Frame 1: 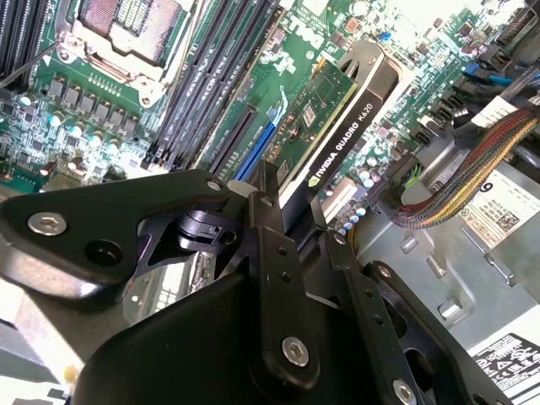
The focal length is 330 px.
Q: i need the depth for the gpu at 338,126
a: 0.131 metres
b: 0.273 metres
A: a
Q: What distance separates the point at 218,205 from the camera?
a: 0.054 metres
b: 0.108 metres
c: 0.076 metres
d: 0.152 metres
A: b
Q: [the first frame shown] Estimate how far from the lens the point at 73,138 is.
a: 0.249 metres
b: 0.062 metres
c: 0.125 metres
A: a
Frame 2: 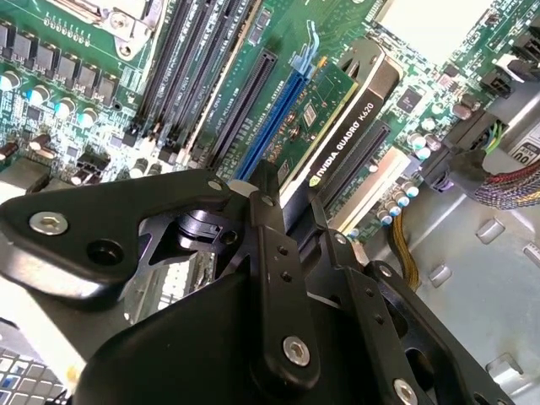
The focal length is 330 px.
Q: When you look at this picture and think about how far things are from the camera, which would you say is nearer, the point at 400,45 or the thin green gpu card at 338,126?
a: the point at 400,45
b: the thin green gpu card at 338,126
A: b
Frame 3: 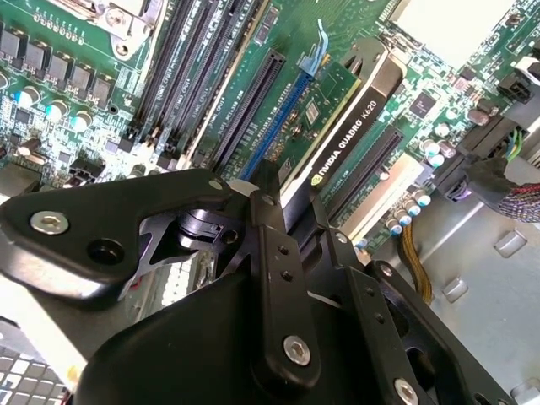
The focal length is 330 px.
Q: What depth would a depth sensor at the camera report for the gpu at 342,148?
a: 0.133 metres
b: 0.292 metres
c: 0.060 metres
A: a
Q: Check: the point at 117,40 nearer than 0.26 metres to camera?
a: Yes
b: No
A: a
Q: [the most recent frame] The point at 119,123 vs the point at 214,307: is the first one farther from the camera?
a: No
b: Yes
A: b
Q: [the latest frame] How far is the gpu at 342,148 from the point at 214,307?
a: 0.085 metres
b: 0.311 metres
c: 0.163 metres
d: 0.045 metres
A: a
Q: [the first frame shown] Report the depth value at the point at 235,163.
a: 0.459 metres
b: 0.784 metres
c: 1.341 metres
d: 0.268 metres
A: d
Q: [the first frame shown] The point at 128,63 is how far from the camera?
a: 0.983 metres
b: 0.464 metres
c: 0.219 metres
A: c
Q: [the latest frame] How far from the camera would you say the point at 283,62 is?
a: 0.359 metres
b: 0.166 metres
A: b
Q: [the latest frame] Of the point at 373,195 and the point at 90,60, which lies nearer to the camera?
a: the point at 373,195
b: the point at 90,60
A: b
